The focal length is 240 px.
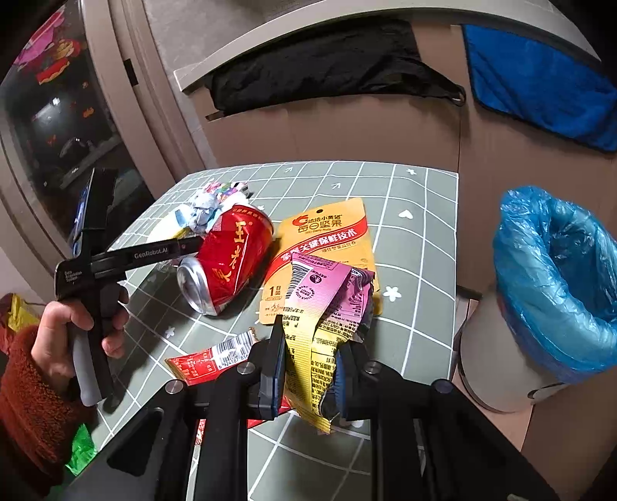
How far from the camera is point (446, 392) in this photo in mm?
60

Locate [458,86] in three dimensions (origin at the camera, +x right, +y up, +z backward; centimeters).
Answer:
(25.9, 30.0, -25.7)

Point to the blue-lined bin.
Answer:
(554, 277)

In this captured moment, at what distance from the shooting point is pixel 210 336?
19.1 centimetres

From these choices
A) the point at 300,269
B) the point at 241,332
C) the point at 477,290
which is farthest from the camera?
the point at 477,290

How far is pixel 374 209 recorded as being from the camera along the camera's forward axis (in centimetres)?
24.7

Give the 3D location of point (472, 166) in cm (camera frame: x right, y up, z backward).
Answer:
(33.2, 19.1, -36.1)

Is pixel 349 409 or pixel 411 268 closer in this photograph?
pixel 349 409

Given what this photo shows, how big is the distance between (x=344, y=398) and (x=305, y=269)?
73 millimetres

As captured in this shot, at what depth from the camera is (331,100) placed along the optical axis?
0.458m

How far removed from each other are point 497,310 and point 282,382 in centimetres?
28.9

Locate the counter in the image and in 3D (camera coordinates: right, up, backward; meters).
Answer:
[416, 239], at (0.105, 0.022, -0.212)

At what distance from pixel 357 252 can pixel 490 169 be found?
38.3cm

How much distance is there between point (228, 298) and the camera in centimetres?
18.8

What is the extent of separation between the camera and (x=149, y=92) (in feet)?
1.960

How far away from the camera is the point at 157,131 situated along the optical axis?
70.8 cm

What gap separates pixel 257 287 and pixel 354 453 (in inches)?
6.34

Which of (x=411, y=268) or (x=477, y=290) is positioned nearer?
(x=411, y=268)

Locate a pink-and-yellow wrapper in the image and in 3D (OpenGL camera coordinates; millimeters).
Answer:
(327, 308), at (10, -21, -106)

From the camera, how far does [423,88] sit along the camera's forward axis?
1.012 feet
